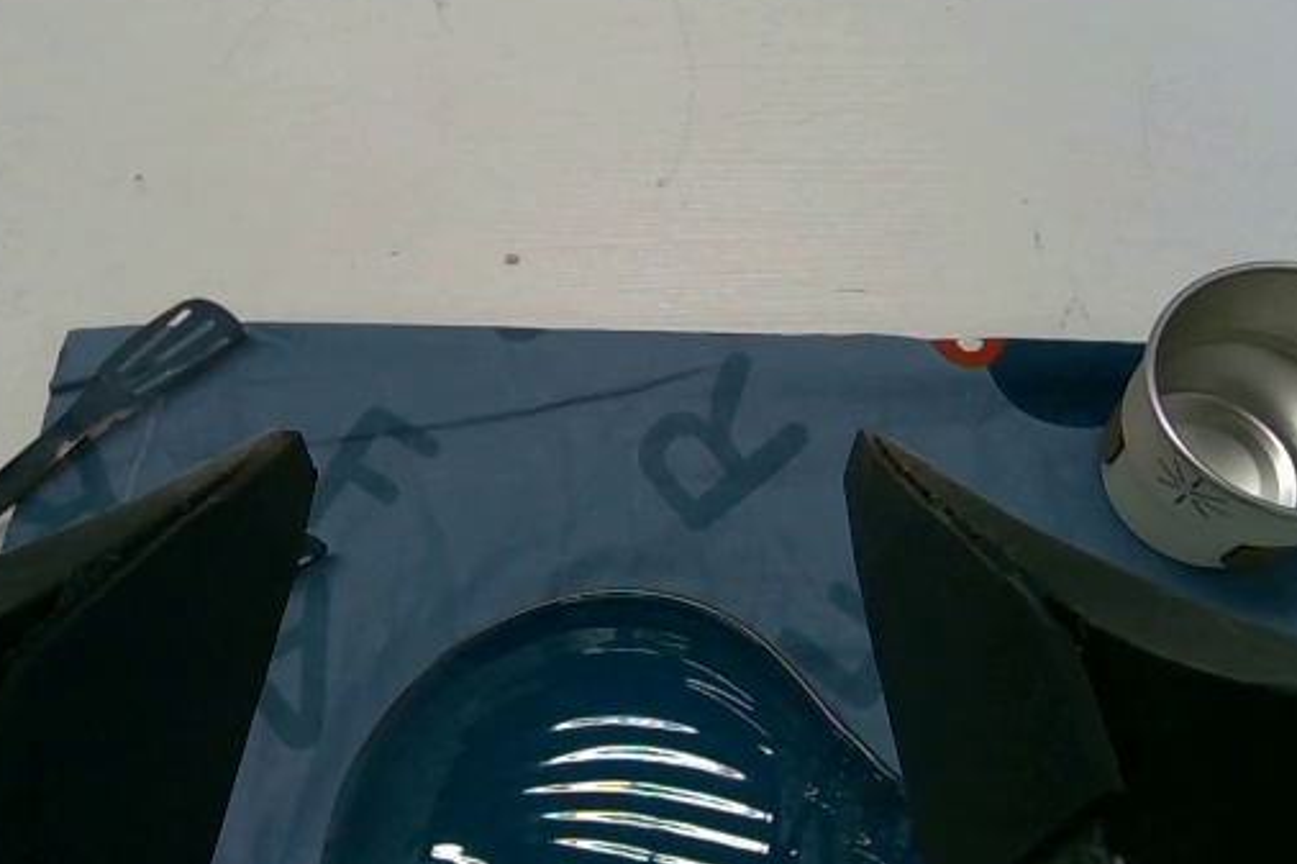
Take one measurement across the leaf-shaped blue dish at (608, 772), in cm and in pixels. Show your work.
True size ≈ 16.9 cm
Edge pixels: (352, 769), (883, 769)
Size in the image = 883 − 352 = 531 px
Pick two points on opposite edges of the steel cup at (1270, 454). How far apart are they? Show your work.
True size ≈ 8.7 cm
Edge pixels: (1270, 265), (1270, 557)
Size in the image = 557 − 265 = 292 px
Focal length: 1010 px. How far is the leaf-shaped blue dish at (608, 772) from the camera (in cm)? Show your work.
Depth = focal length × true size ÷ size in the image = 1010 × 16.9 ÷ 531 = 32.1 cm
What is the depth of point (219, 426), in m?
0.425
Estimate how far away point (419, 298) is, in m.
0.438
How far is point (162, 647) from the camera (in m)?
0.099
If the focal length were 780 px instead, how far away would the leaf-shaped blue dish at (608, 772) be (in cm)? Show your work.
Depth = focal length × true size ÷ size in the image = 780 × 16.9 ÷ 531 = 24.8 cm
